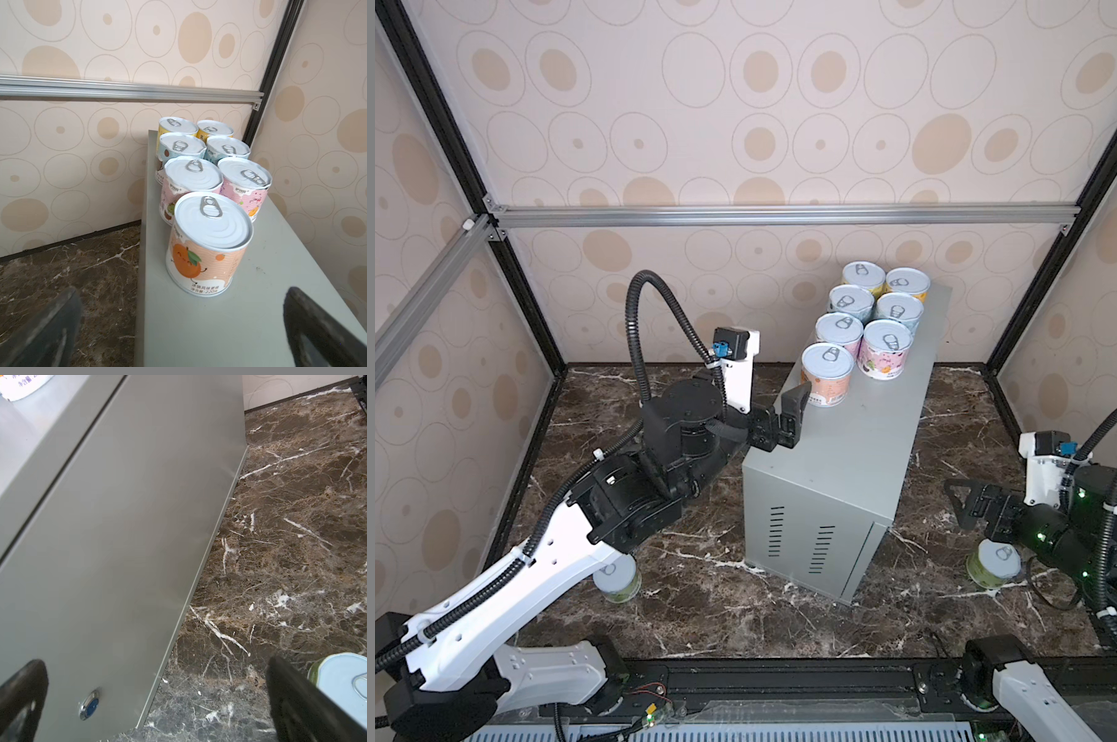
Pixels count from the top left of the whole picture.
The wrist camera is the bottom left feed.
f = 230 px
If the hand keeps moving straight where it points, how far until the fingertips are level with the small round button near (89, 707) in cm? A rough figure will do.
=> ~7 cm
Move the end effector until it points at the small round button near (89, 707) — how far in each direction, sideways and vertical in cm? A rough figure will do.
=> 6 cm left, 15 cm down
